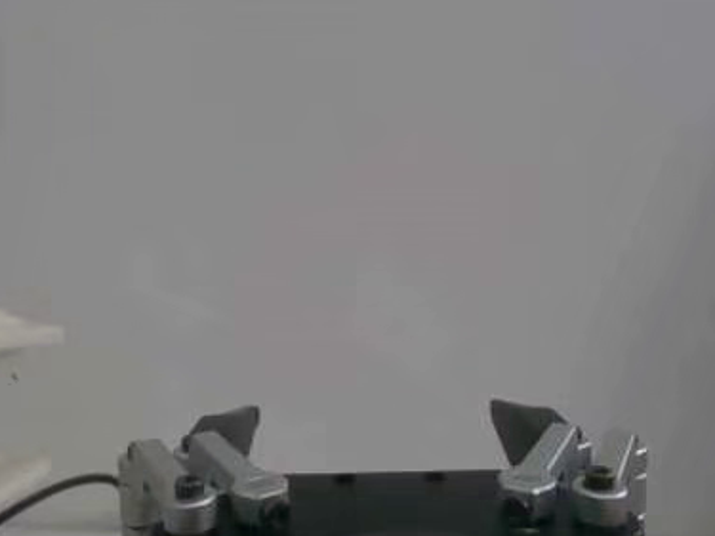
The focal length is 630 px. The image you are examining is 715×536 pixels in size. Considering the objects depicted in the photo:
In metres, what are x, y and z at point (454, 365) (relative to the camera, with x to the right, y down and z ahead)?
(0.097, 0.097, 0.626)

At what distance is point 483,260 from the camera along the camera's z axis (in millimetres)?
634

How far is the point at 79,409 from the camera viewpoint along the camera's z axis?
585 mm

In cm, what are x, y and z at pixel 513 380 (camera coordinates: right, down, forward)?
(15.8, 11.4, 63.2)

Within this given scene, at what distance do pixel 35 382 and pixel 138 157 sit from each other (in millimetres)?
232

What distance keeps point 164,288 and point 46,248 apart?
0.115 meters

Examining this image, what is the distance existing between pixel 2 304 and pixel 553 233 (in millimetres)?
539

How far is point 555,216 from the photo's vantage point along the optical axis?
25.36 inches

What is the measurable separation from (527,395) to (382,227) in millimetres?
225

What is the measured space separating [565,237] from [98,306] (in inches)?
18.36

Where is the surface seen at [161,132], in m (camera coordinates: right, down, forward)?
(-0.187, -0.128, 0.601)

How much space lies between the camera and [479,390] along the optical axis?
627mm

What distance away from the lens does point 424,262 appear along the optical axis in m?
0.626

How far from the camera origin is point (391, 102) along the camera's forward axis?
62.4 cm

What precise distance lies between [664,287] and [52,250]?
61.4 centimetres

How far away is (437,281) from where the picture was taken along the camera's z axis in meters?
0.628

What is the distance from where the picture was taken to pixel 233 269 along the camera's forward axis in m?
0.605

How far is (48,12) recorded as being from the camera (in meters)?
0.591

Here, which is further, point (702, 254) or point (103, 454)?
point (702, 254)

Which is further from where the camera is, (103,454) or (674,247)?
(674,247)
